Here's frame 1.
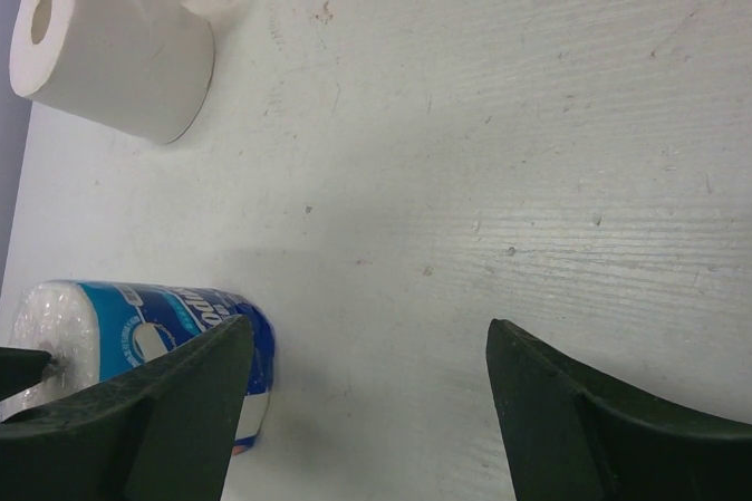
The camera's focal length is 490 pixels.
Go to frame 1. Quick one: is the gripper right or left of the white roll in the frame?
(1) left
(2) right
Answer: 2
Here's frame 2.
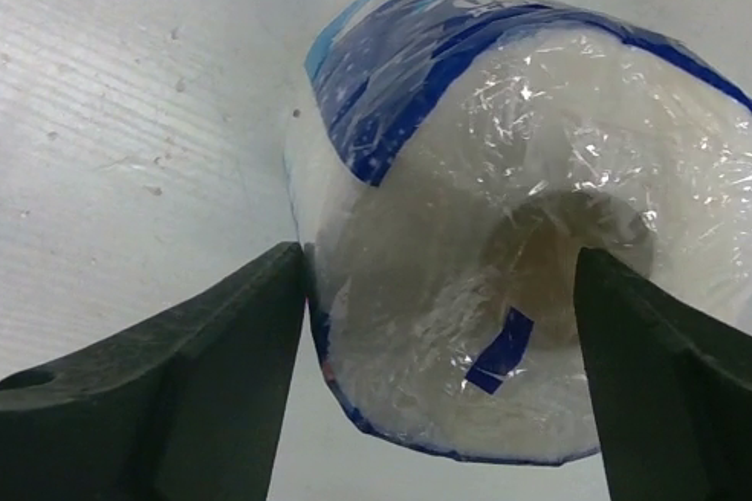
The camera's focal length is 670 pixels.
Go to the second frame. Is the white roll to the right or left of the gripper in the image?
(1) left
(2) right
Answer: 2
